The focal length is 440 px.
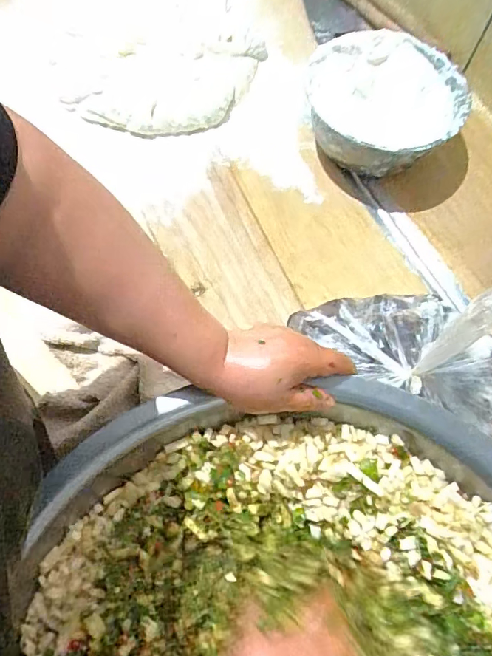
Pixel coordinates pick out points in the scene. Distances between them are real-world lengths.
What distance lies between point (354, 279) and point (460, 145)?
0.867ft

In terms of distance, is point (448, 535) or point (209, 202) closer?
point (448, 535)

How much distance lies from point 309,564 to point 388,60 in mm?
631

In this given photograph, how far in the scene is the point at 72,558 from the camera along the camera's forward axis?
35.8cm

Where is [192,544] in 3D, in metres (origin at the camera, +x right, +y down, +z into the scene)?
(-0.047, 0.188, 0.380)

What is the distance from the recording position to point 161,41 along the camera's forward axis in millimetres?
686

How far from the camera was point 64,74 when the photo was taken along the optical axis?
2.292 feet

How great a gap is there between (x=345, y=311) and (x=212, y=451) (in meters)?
0.212

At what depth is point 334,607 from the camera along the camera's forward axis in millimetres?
373

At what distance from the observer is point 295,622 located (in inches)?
14.04

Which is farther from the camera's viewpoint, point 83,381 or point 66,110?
point 66,110

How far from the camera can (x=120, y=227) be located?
0.300 m

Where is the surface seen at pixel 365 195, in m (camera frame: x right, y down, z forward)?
(0.175, -0.195, 0.640)

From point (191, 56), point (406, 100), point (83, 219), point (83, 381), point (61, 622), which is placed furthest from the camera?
point (191, 56)

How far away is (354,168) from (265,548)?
0.484 metres

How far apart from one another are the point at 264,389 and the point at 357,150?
378mm

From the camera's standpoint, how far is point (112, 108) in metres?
0.643

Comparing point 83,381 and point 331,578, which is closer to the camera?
point 331,578

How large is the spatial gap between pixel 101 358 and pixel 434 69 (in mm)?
583

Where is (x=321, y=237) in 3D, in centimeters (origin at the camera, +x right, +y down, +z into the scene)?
(10.3, -12.3, 59.2)

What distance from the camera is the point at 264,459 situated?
1.295 feet

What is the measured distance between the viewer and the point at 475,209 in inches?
23.85

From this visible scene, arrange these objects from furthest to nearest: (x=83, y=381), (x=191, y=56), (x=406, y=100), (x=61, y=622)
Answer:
(x=191, y=56) > (x=406, y=100) > (x=83, y=381) > (x=61, y=622)
